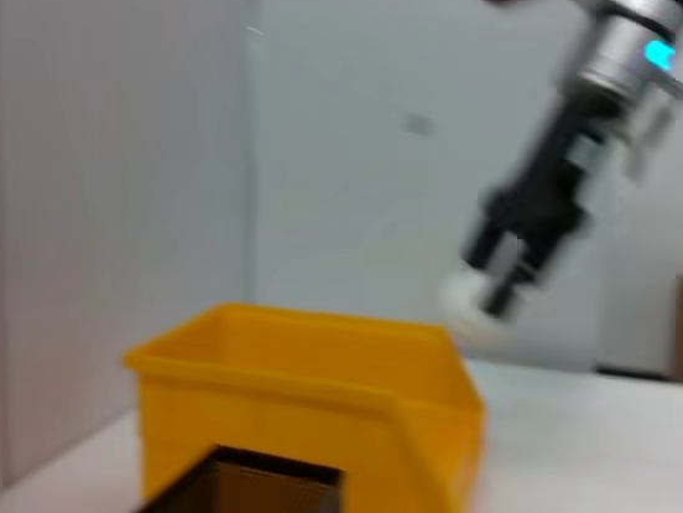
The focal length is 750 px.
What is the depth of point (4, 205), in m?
0.535
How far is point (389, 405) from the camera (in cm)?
42.4
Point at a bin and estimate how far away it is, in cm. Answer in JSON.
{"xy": [307, 381], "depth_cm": 44.3}
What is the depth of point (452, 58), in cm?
81.2
